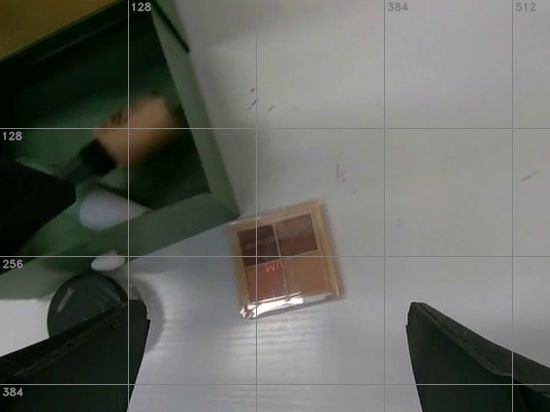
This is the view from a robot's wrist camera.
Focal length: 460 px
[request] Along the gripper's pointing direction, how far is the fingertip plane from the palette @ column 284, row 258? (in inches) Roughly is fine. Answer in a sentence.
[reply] The approach depth from the fingertips to the palette @ column 284, row 258 is about 4 inches.
